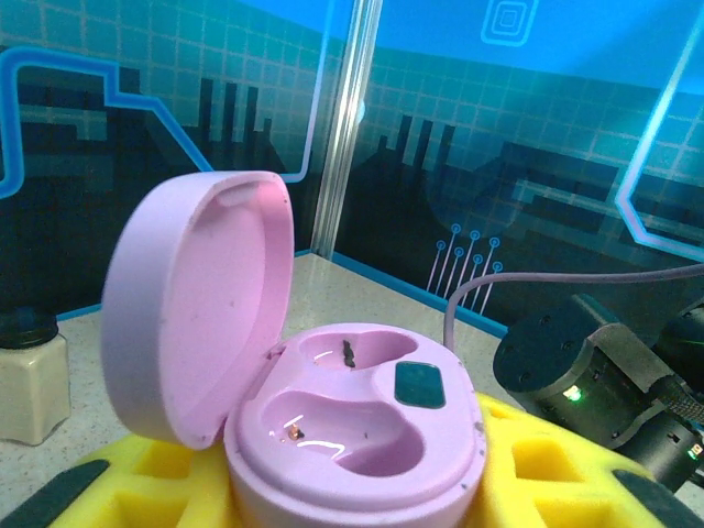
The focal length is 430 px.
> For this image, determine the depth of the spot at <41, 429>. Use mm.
The spot at <41, 429> sits about 344 millimetres away.
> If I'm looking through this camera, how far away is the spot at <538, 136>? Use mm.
Looks like 672 millimetres.
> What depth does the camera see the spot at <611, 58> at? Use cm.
Close to 60.0 centimetres.
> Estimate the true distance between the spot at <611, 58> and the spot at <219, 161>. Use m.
That's roughly 0.590 metres.
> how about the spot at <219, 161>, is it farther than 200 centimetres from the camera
nope
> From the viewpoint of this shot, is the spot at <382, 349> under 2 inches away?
nope
